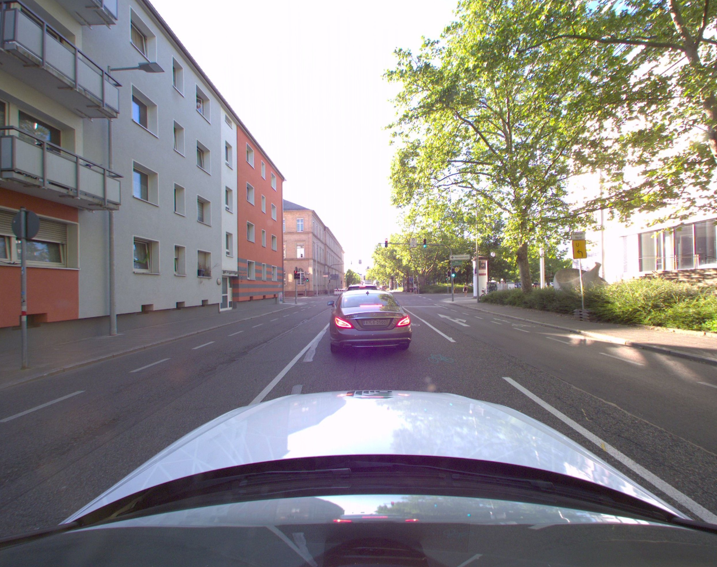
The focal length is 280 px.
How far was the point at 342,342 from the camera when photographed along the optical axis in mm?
5820

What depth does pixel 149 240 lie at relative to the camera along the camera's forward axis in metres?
11.3

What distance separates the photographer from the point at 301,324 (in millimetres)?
11878

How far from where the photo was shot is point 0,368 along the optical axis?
5.76 metres

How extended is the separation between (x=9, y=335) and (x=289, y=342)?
21.6 ft

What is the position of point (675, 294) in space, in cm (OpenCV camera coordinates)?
(1033, 34, 889)

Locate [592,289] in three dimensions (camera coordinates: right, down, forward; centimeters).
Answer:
(931, 24, 1095)

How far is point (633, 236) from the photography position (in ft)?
74.5

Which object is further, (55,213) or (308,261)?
(308,261)

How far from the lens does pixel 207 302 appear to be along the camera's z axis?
1500 centimetres

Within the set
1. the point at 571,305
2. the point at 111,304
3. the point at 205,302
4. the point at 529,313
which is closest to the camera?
the point at 111,304

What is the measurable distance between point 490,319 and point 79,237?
15170 mm

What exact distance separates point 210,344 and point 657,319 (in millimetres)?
13378

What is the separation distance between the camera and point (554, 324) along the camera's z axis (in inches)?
407

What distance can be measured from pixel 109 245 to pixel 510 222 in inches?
730

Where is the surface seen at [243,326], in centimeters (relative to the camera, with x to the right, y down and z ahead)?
(-481, 177, 1187)

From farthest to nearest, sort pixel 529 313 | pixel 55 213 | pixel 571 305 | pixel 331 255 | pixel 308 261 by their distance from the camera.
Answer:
pixel 331 255 > pixel 308 261 > pixel 529 313 > pixel 571 305 > pixel 55 213

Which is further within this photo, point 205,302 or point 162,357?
point 205,302

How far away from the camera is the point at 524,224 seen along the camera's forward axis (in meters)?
16.6

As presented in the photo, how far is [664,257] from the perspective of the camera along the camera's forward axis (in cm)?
1790

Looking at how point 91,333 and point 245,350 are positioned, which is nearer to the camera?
point 245,350

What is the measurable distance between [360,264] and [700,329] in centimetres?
4207

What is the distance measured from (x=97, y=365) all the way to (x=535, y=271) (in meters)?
61.7
